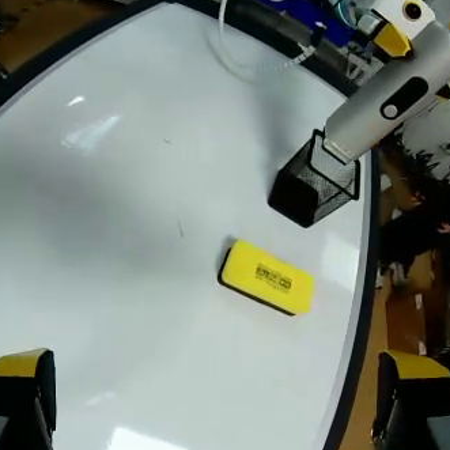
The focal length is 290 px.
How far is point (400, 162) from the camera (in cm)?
218.6
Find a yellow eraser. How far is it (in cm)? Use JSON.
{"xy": [256, 273], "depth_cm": 30.1}
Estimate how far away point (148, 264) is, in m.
0.292
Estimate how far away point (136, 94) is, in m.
0.377
